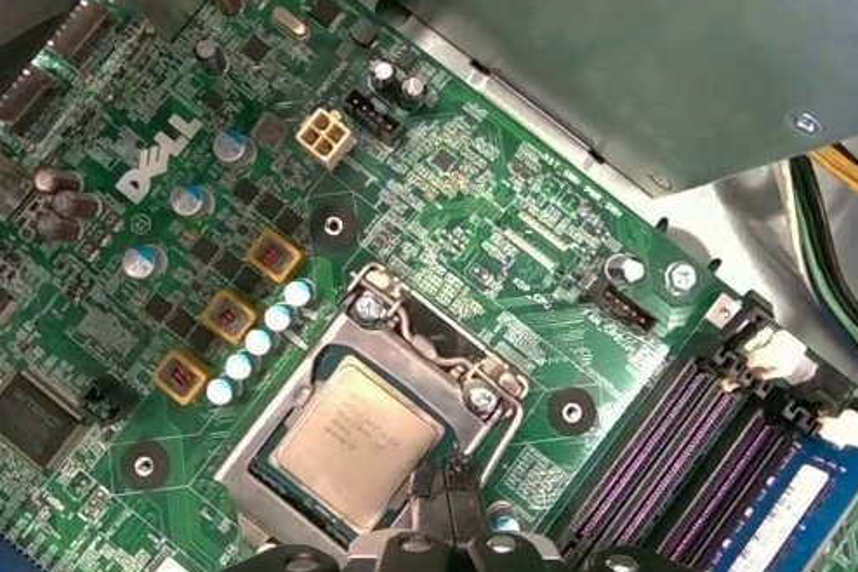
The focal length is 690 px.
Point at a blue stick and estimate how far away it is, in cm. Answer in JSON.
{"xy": [794, 510], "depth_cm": 14.8}
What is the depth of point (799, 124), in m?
0.112
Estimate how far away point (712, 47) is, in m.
0.110
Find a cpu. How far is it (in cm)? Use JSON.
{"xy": [356, 440], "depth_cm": 16.5}
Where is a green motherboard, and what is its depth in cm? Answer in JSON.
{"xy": [176, 273], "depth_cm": 17.4}
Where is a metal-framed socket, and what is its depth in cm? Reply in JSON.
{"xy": [389, 319], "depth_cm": 17.0}
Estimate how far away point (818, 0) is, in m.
0.087
